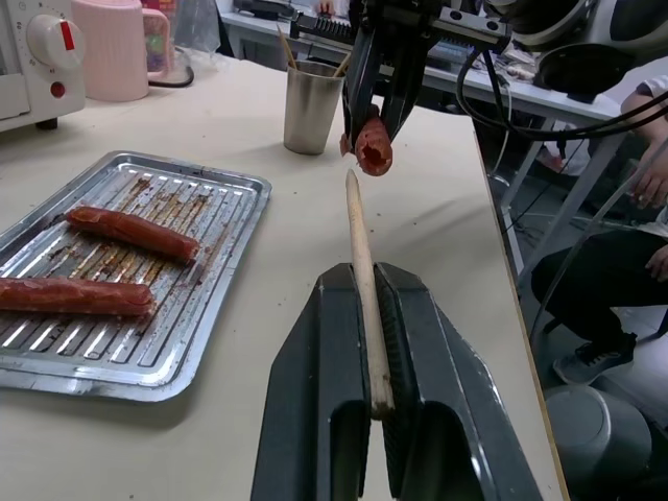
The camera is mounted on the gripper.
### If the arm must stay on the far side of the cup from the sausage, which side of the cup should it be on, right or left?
Right

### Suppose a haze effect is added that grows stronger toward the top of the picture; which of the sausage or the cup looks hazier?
The cup

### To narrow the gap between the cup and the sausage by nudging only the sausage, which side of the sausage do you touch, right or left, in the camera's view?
Left

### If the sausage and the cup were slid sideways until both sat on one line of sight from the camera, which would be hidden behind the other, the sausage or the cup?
The cup

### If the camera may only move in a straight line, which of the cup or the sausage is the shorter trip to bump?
The sausage

